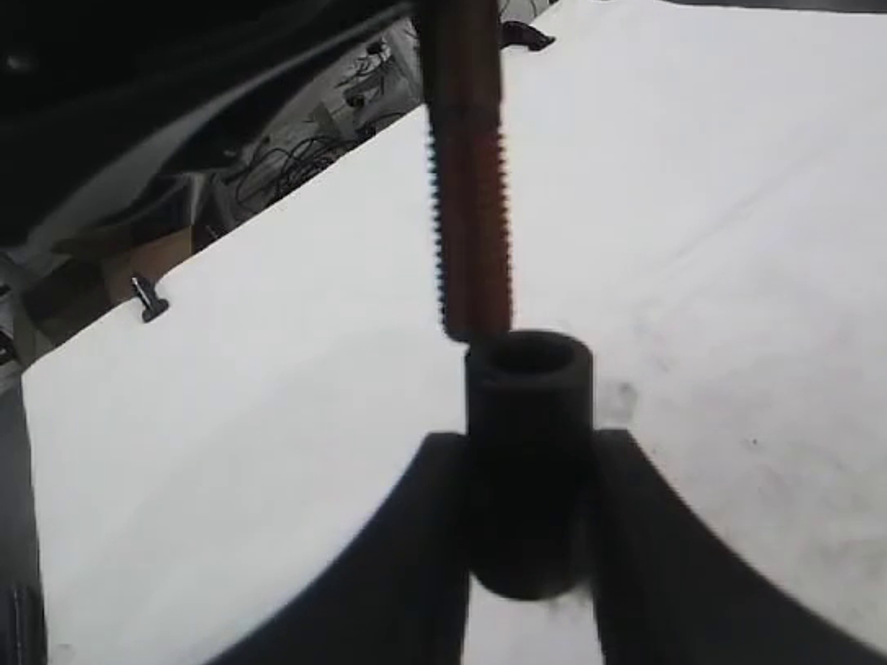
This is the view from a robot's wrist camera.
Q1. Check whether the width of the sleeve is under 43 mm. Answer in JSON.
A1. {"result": true}

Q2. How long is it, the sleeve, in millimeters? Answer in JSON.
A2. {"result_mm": 36}

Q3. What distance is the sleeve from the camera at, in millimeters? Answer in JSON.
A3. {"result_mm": 104}

